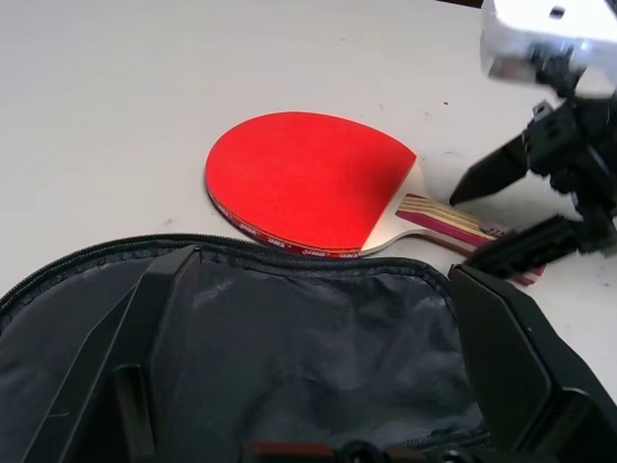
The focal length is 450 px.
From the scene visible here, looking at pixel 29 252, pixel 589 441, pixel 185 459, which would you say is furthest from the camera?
pixel 29 252

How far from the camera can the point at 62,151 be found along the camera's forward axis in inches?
13.53

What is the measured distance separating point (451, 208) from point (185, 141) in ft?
0.711

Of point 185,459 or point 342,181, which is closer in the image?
point 185,459

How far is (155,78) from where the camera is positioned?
42.7cm

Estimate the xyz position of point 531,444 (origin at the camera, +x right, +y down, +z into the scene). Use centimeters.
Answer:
(4.3, 4.1, 8.6)

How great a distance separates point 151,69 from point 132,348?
16.56 inches

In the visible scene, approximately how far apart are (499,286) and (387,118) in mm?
328

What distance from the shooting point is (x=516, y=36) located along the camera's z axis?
0.629 feet

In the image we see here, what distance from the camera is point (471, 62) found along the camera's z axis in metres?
0.508

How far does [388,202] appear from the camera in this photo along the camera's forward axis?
0.333 metres

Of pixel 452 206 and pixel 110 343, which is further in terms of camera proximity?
pixel 452 206

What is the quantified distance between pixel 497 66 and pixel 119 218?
0.803 ft

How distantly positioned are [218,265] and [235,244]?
0.69 inches

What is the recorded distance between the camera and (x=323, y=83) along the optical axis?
447 mm

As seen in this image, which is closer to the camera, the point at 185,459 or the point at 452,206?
the point at 185,459

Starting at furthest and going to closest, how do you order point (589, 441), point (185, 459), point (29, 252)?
point (29, 252) > point (185, 459) > point (589, 441)

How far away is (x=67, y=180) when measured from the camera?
12.73 inches

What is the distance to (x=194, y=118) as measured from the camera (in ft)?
1.272

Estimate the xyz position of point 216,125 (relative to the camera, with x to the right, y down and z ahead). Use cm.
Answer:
(-8.0, -9.2, 38.4)

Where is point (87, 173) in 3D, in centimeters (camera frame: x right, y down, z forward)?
(-16.8, -4.4, 33.0)

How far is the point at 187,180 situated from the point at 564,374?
296 millimetres

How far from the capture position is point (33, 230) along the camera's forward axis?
28.7cm
